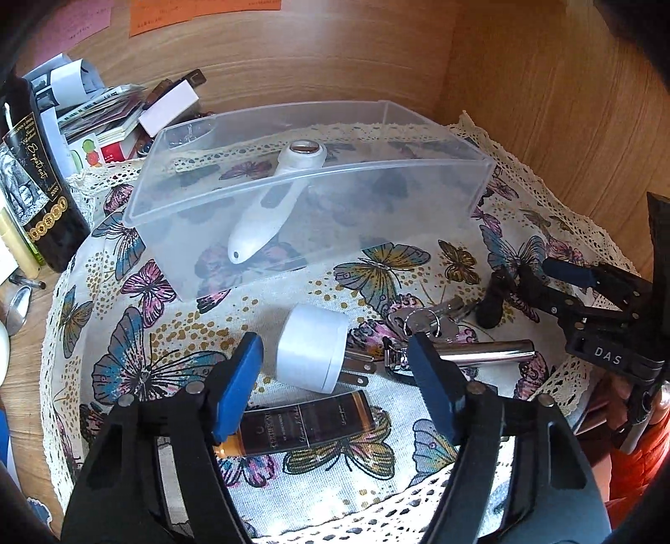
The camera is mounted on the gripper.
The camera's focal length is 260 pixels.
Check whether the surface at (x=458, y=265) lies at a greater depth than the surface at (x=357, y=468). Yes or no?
yes
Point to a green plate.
I'd need a view that shows the green plate, and this one doesn't.
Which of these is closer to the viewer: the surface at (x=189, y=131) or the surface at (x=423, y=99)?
the surface at (x=189, y=131)
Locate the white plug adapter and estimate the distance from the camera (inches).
(x=312, y=354), 4.0 inches
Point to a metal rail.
The camera can't see the metal rail from here.
